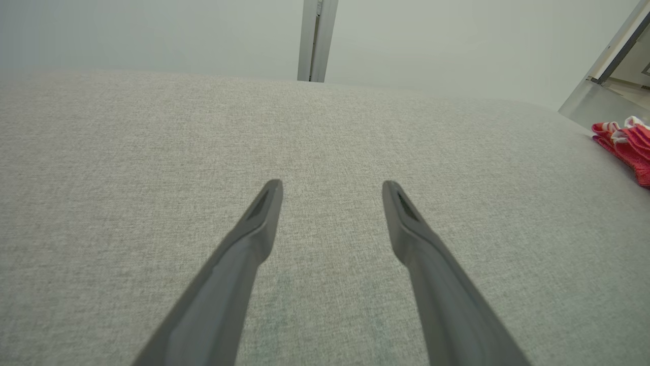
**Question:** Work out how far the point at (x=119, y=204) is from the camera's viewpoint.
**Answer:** roughly 6.1 in

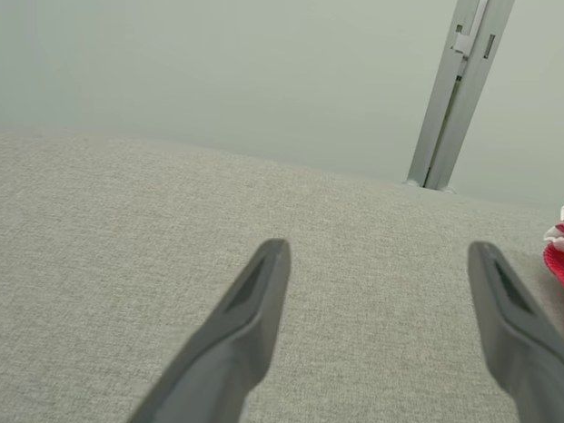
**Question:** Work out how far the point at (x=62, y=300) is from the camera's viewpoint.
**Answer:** roughly 10.4 in

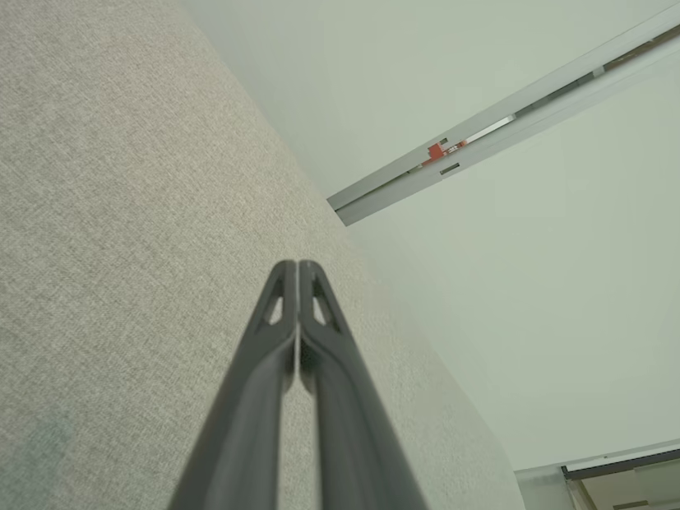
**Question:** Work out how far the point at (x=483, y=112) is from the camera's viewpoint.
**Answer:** roughly 27.6 in

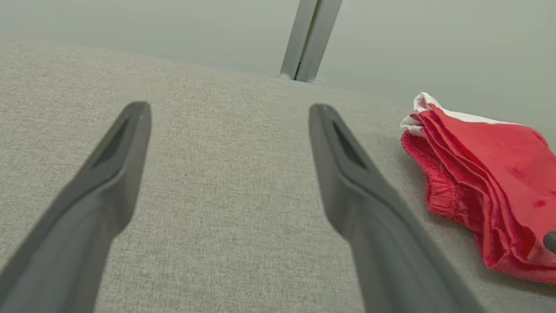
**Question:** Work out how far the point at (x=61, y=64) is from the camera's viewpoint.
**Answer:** roughly 15.1 in

